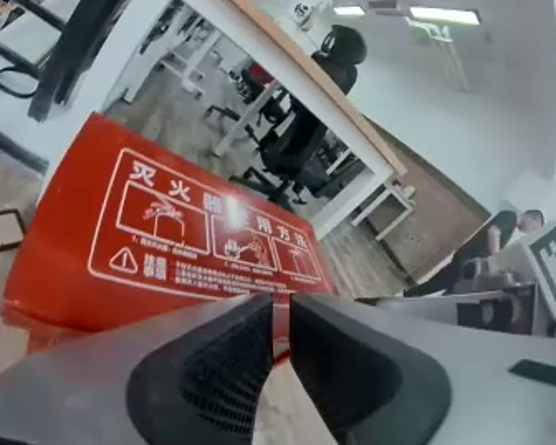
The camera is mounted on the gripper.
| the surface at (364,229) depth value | 3.7 m |
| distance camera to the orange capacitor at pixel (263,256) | Not in this picture |
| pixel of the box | (179,232) |
